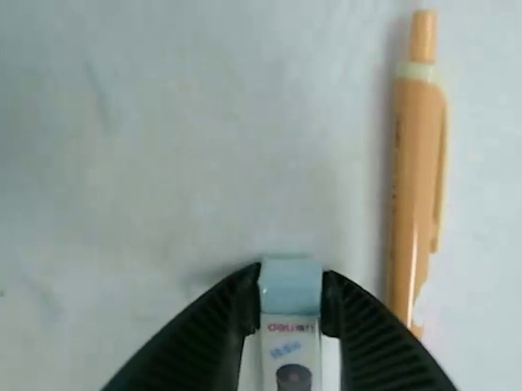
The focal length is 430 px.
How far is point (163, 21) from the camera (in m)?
0.118
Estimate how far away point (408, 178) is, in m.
0.138
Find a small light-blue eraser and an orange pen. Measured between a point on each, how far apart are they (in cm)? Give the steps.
Small light-blue eraser: at (290, 370), depth ≈ 13.8 cm
Orange pen: at (415, 173), depth ≈ 13.7 cm
Gap across the image ≈ 7.4 cm
Depth gap = 13.8 − 13.7 = 0.1 cm
Distance = √(gap across the image² + depth gap²) = √(7.4² + 0.1²) = 7.4 cm
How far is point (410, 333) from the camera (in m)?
0.106
